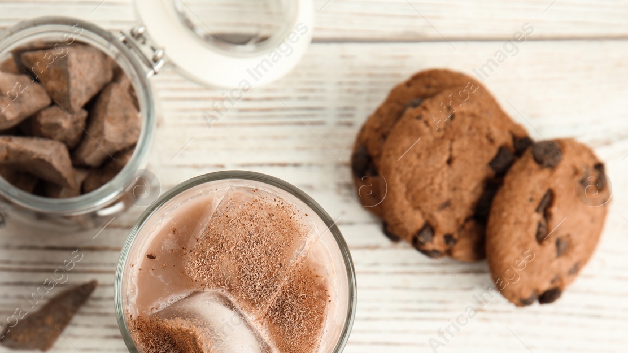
Query: How wide must the gripper open to fit around the ice cube @ 249,247, in m? A rough figure will do. Leave out the unit.
Result: 0.04
Query: Can you estimate how long the chocolate chip cookie @ 447,171 is, in m? A rough figure will do. Leave out the unit.
Result: 0.07
Query: From end to end, how long is the chocolate chunk on table @ 47,320, in m? A rough figure will do. Leave out the unit.
Result: 0.04
Query: Determine whether the glass of chocolate milk @ 235,293 or the chocolate chunk on table @ 47,320 is closer to the camera.
Result: glass of chocolate milk
Query: the depth at the glass jar @ 139,65, in m? A rough figure will do. Leave out the unit.
Result: 0.33
